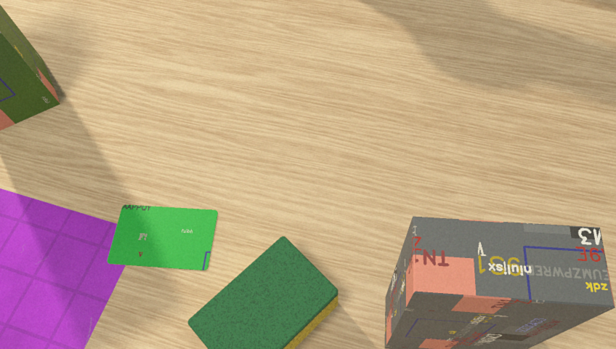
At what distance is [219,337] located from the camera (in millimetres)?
351

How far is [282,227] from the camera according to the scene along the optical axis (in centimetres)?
42.8

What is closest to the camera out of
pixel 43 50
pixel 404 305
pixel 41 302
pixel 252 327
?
pixel 404 305

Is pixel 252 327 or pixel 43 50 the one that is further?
pixel 43 50

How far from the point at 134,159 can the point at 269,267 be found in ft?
0.596

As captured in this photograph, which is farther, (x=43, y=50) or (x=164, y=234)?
(x=43, y=50)

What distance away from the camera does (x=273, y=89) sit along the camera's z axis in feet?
1.629

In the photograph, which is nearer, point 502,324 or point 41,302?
point 502,324

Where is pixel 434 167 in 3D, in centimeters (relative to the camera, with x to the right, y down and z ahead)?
(11.2, -0.6, 44.8)

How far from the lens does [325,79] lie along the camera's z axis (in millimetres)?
499

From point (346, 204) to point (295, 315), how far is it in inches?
4.57

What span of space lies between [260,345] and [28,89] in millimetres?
323

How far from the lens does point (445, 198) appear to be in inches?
17.05

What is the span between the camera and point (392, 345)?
0.365 meters

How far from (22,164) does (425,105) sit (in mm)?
381

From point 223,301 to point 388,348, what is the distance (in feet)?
0.421

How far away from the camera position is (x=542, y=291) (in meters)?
0.231

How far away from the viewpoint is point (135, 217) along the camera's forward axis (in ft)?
1.441

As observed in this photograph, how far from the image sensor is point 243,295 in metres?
0.364

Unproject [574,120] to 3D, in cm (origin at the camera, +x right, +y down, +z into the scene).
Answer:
(24.4, -5.0, 46.2)

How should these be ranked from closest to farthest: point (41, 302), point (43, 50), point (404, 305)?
point (404, 305)
point (41, 302)
point (43, 50)

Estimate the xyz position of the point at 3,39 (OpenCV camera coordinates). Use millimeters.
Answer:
(-252, -112, 418)

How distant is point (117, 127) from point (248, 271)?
0.702 feet
